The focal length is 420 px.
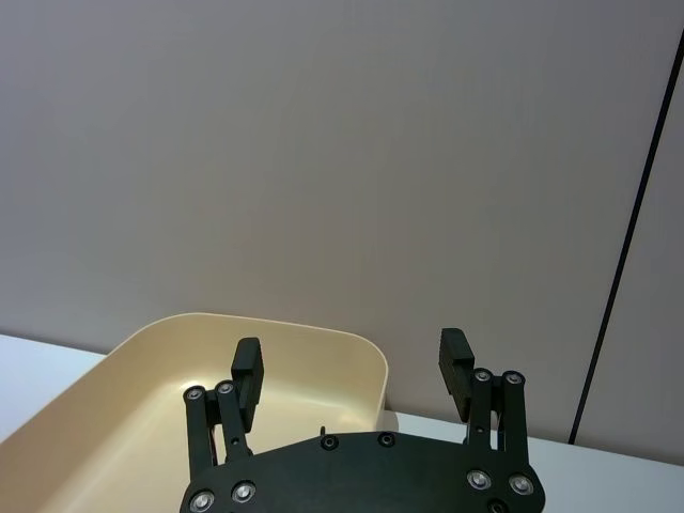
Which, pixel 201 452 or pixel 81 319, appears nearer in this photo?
pixel 201 452

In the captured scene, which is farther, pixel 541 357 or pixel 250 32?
pixel 541 357

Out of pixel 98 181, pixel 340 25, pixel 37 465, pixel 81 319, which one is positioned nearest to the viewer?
pixel 340 25

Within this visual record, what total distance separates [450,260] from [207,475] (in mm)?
268

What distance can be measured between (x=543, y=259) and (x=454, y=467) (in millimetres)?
253

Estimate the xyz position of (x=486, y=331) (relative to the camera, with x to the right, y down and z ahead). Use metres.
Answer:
(0.122, 0.065, 0.358)

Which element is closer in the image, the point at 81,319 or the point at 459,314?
the point at 459,314

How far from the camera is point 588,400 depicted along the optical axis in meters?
0.36

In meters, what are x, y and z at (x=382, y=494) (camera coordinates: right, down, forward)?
(0.009, 0.057, 0.100)

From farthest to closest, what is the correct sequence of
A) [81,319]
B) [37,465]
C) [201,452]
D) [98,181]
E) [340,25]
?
1. [81,319]
2. [98,181]
3. [37,465]
4. [340,25]
5. [201,452]

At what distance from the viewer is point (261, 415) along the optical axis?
1.328 ft

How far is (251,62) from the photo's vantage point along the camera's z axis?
0.31 m

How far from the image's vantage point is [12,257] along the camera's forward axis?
0.47 m

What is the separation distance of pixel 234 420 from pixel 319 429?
0.908 feet

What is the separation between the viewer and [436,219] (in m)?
0.33

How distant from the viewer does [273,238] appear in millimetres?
374

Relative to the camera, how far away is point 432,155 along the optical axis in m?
0.31

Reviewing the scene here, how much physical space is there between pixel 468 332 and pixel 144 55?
0.35 m

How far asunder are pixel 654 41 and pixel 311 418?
388mm

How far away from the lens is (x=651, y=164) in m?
0.28

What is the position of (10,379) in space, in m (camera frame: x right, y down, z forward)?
(-0.374, 0.139, 0.465)

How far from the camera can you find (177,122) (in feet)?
1.14

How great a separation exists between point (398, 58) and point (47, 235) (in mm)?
402
